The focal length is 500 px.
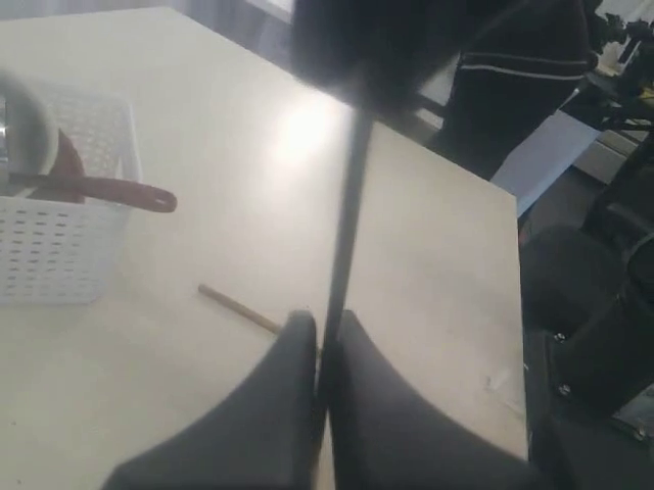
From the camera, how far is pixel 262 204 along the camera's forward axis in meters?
0.522

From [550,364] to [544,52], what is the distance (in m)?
0.854

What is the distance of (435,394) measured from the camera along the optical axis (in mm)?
398

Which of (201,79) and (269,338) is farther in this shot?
(201,79)

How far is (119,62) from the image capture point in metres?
0.653

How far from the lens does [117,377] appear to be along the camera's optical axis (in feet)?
1.006

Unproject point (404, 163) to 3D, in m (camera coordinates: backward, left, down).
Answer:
(-0.769, -0.121, -0.090)

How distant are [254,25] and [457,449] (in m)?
1.484

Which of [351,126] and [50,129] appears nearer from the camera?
[50,129]

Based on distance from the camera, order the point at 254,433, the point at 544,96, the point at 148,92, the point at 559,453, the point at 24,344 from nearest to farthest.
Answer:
the point at 254,433 < the point at 24,344 < the point at 559,453 < the point at 148,92 < the point at 544,96

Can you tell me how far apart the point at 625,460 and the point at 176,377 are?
0.337 m

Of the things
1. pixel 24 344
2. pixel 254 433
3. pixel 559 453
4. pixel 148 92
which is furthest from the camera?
pixel 148 92

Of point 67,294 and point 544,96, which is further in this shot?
point 544,96

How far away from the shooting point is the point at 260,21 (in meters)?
1.415

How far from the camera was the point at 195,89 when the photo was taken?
69.2 cm

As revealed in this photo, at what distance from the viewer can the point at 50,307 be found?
1.081 feet

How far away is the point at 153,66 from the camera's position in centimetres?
69.0

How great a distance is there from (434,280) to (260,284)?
20.4 centimetres

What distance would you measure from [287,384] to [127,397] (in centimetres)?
25.6

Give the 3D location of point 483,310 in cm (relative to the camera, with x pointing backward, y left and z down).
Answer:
(-52.1, -16.4, 9.1)

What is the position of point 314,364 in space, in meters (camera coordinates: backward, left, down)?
(-0.092, 0.002, 0.026)

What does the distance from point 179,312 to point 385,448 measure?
0.326m

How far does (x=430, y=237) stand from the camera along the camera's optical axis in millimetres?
607
